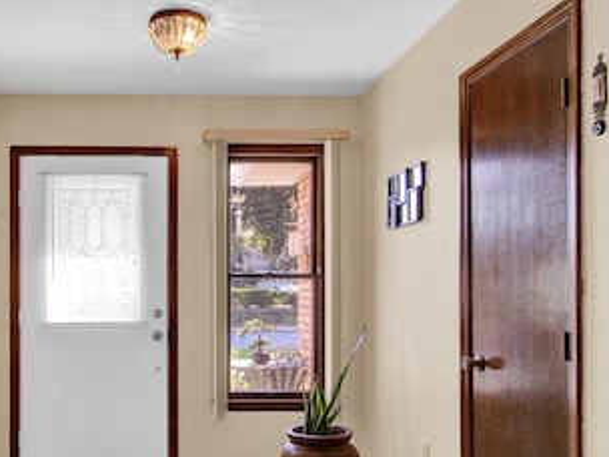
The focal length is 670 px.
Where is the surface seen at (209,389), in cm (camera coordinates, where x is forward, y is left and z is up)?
(403, 59, -99)

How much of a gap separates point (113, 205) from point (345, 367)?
1.71 metres

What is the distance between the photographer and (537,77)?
242cm

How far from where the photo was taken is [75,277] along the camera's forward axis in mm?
3945

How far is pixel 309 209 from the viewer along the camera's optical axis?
4374mm

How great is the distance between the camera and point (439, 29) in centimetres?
326

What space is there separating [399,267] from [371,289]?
482 millimetres

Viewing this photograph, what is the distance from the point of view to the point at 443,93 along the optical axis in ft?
10.5

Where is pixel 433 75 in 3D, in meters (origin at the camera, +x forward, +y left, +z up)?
(3.31, -0.56, 0.69)

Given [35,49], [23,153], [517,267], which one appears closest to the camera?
[517,267]

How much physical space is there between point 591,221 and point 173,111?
2.69 metres

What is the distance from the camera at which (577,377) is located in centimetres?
214

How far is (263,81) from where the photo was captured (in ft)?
12.9

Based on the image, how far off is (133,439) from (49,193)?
1603 millimetres

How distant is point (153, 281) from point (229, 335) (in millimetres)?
585

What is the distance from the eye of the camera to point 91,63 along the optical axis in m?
3.46

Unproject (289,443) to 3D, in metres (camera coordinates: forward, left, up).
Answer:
(3.53, 0.09, -1.14)

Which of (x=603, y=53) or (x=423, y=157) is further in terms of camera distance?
(x=423, y=157)

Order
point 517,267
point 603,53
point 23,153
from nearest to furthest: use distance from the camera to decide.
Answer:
point 603,53 → point 517,267 → point 23,153

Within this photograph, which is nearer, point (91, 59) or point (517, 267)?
point (517, 267)

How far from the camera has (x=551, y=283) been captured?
229cm

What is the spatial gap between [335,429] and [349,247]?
1.18 metres

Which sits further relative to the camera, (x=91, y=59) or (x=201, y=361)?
(x=201, y=361)
